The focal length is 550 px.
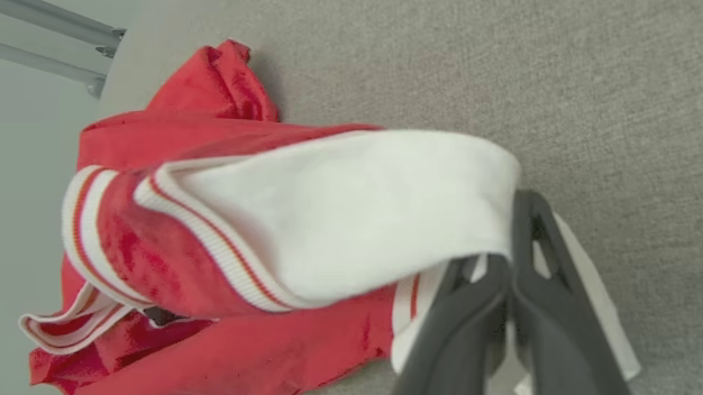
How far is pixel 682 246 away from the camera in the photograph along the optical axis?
14.1cm

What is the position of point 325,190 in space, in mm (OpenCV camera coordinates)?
(-5, -2, 126)

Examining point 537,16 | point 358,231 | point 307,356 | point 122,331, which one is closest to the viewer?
point 358,231

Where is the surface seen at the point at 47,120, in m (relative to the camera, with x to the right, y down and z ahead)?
(-0.558, -0.148, 1.188)

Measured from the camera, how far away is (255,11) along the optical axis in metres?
0.363

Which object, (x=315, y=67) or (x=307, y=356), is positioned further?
(x=315, y=67)

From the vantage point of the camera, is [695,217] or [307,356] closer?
[695,217]

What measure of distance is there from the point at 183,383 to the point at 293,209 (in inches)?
6.96

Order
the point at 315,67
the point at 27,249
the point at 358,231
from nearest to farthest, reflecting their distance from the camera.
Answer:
the point at 358,231 → the point at 315,67 → the point at 27,249

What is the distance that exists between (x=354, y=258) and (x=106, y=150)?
0.210 m

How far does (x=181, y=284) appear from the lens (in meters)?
0.159

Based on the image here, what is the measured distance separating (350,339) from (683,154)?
0.141 m

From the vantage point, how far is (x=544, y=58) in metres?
0.184

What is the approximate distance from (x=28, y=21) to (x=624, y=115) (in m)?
1.278

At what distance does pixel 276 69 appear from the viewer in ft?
1.064

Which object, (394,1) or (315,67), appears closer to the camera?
(394,1)

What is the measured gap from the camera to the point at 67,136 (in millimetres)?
1196

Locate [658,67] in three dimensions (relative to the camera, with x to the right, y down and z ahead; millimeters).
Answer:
(92, -39, 152)

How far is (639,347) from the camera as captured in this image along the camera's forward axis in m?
0.148

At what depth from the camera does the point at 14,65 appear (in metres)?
1.166

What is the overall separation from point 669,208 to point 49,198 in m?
1.201

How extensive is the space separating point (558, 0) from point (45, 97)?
47.22 inches

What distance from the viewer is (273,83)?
0.322 meters
